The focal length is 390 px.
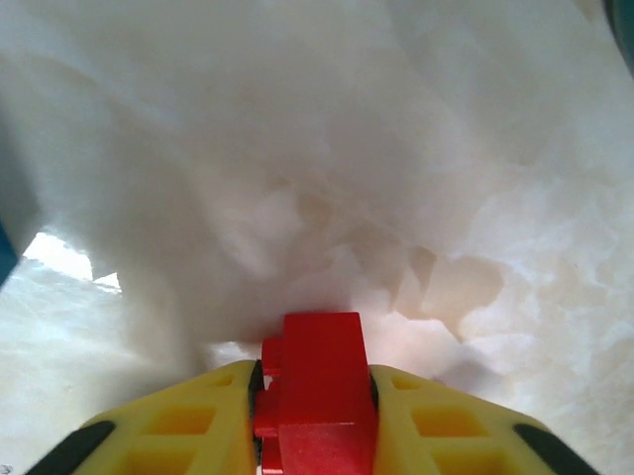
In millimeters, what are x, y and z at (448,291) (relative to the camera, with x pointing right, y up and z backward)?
(41, -15, -115)

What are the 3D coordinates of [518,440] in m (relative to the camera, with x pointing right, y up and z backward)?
(0.031, -0.030, -0.058)

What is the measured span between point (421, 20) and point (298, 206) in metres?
0.045

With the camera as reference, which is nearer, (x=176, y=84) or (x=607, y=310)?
(x=176, y=84)

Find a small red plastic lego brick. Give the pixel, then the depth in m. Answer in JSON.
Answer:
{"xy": [319, 376], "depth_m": 0.082}

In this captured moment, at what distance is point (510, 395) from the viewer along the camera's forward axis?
154mm

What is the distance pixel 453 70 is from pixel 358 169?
0.029m

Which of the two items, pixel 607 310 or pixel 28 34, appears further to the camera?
pixel 607 310

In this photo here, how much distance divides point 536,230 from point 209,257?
0.094m

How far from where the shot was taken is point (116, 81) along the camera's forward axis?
67 millimetres

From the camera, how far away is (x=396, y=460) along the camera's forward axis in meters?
0.058

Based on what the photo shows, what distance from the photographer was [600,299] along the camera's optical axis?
0.141 meters

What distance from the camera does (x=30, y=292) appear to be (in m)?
0.079

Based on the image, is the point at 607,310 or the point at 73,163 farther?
the point at 607,310

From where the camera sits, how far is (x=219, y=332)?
97 millimetres

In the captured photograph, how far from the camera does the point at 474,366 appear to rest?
137 mm

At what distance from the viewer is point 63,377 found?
90mm

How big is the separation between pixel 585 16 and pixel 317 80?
0.065 meters
